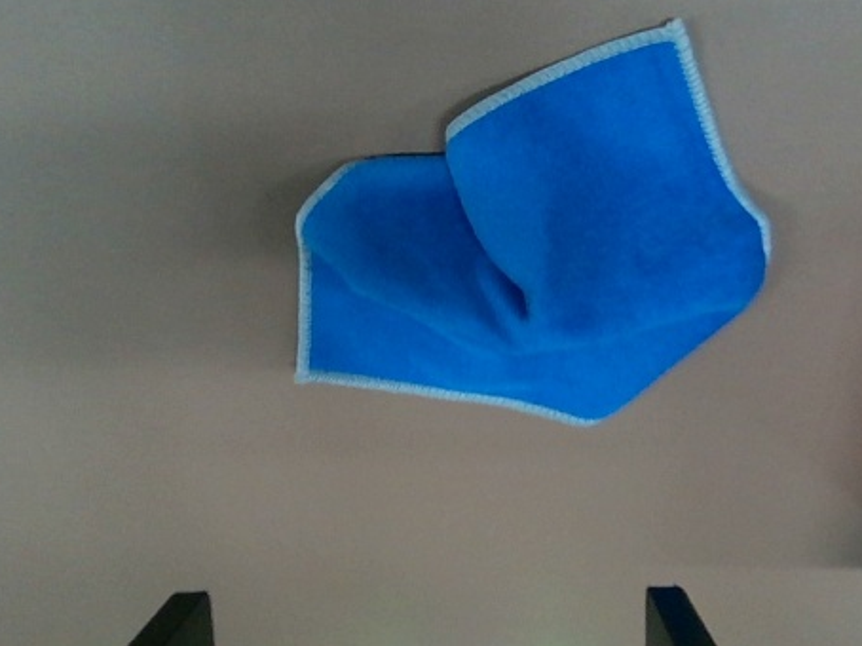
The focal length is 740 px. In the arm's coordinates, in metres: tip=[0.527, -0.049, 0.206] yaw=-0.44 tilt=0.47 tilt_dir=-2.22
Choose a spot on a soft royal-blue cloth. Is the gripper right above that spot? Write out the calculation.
Soft royal-blue cloth: at (538, 266)
Spot straight below the gripper: (496, 234)
Gap right in the image ≈ 0.019 m
Gap up in the image ≈ -0.011 m
Image right, in the arm's axes = (cos(yaw), sin(yaw)) = (cos(-0.44), sin(-0.44)) = (0.905, -0.426)
Image up, in the arm's axes = (-sin(yaw), cos(yaw)) = (0.426, 0.905)
Move = gap right * image right + gap up * image up = 0.019 * (0.905, -0.426) + (-0.011) * (0.426, 0.905) = (0.013, -0.018) m
Target = tip + move = (0.527, -0.049) + (0.013, -0.018) = (0.540, -0.067) m
Distance to move = sqrt(0.013^2 + (-0.018)^2) = 0.022 m
Lined up (within 0.02 m)? 0.022 >= 0.02, so no
